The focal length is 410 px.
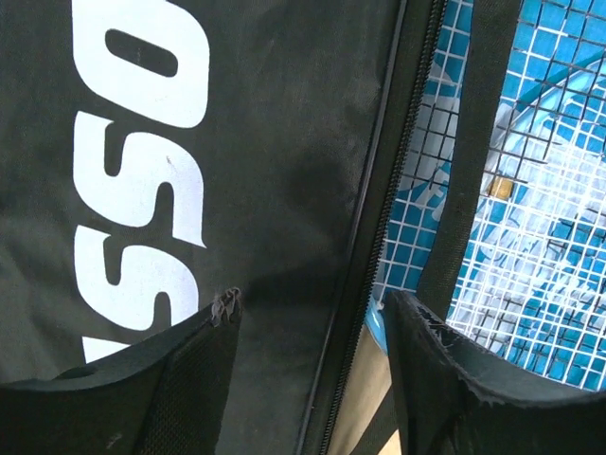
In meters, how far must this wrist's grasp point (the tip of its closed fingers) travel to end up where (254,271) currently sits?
0.032

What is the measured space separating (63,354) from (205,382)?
104mm

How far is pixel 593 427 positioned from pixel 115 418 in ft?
0.219

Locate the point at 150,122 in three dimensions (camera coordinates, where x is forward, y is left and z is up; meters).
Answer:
(0.158, 0.057, 0.039)

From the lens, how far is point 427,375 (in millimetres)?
98

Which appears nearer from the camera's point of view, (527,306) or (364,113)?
(364,113)

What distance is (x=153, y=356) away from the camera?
0.089m

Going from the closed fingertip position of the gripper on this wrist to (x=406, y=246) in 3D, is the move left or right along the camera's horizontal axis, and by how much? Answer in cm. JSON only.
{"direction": "right", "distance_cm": 3.7}

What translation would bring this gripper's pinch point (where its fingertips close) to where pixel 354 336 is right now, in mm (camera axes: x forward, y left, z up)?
(18, -14, -19)

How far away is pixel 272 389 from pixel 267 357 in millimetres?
16

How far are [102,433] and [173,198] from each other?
0.110 m

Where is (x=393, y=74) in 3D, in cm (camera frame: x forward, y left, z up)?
(14.2, -3.2, 5.4)

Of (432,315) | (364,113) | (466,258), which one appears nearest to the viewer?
(432,315)

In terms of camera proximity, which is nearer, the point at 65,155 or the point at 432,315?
the point at 432,315

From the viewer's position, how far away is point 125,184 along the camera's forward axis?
0.535 ft

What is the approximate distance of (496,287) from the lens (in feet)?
0.554

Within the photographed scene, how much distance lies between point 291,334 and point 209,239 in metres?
0.050

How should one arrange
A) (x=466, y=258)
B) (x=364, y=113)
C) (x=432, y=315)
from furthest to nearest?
(x=466, y=258)
(x=364, y=113)
(x=432, y=315)

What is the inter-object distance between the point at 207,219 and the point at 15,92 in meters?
0.081

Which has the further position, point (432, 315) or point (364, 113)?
point (364, 113)

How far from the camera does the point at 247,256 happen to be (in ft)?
0.536

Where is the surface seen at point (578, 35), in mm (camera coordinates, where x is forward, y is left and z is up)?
(150, -109, 76)

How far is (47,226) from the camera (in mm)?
168

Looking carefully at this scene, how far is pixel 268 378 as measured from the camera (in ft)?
0.575

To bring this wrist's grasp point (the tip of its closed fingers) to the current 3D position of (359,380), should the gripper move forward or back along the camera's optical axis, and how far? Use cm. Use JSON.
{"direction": "forward", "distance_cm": 2.8}

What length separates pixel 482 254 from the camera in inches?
6.56

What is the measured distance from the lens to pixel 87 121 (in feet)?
0.522
